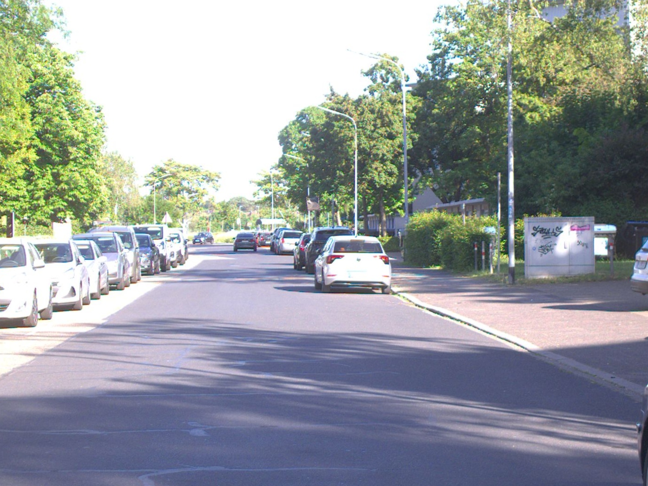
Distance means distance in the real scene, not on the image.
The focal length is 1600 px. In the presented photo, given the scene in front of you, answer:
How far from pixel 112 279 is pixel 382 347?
1795 centimetres

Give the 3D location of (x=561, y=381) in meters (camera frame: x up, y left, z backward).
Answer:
(-1.39, -2.40, -16.28)

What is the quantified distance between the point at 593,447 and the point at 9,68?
2937cm

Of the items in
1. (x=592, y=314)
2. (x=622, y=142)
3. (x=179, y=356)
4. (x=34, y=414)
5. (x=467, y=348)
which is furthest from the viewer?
(x=622, y=142)

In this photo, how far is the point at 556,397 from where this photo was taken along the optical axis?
48.2ft

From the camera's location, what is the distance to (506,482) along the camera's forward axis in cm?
965

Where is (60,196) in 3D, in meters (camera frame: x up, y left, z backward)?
(2.02, 11.41, -69.15)

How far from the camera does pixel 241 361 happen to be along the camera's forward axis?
18321mm

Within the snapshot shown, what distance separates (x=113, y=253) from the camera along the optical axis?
128ft

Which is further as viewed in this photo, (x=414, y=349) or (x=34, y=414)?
(x=414, y=349)

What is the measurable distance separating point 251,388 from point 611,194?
47017 millimetres

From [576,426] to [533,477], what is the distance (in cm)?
261

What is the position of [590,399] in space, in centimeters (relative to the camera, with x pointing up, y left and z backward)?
(-141, -241, -1457)

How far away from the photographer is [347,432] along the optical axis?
1199 cm

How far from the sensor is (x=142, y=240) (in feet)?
171

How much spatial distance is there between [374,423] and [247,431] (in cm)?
121

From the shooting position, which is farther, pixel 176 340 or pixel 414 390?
pixel 176 340

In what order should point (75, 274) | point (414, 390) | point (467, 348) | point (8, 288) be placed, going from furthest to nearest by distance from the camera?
point (75, 274), point (8, 288), point (467, 348), point (414, 390)

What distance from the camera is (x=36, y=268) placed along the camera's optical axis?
27.1 metres

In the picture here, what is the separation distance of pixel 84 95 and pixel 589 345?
5089 cm

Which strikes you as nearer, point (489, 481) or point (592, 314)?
point (489, 481)

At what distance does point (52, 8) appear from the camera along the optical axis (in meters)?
40.1

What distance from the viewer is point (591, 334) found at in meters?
23.1
